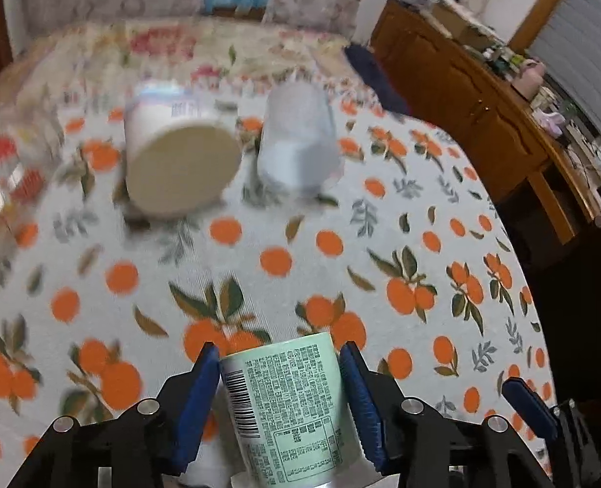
Depth comparison of the surface at [391, 132] and the surface at [511, 354]: the farther is the surface at [391, 132].
distance from the surface at [341, 444] to the surface at [341, 119] is roughly 0.291 metres
Of the surface at [341, 119] and the surface at [302, 400], the more remote from the camera is the surface at [341, 119].
